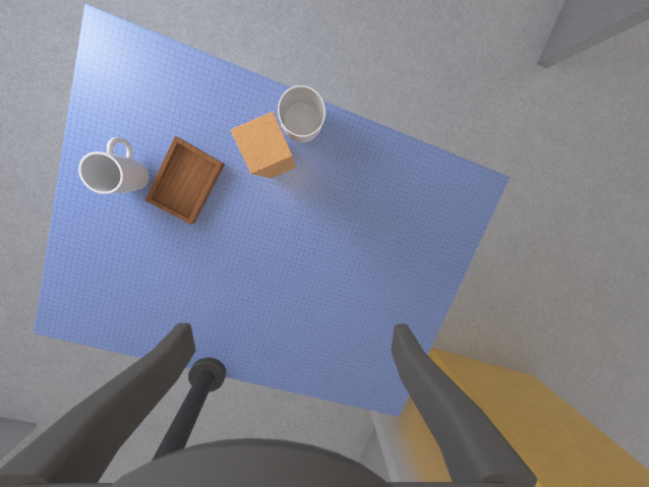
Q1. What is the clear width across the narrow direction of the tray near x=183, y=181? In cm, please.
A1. Approximately 8.6 centimetres.

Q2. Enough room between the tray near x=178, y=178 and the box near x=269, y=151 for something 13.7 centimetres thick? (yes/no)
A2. No.

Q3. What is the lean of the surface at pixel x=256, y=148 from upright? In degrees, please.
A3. Approximately 90°.

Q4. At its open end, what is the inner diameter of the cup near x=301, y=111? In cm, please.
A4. Approximately 8.4 centimetres.

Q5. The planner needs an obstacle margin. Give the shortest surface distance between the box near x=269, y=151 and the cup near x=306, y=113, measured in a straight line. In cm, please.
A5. Approximately 1.0 centimetres.

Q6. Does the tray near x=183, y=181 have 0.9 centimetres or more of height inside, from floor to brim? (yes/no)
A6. Yes.

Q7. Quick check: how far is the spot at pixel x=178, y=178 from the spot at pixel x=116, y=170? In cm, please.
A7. Approximately 12.4 centimetres.

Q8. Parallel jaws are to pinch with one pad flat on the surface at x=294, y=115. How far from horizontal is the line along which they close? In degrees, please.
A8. Approximately 90°.

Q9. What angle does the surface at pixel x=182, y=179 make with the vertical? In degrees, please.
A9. Approximately 90°.

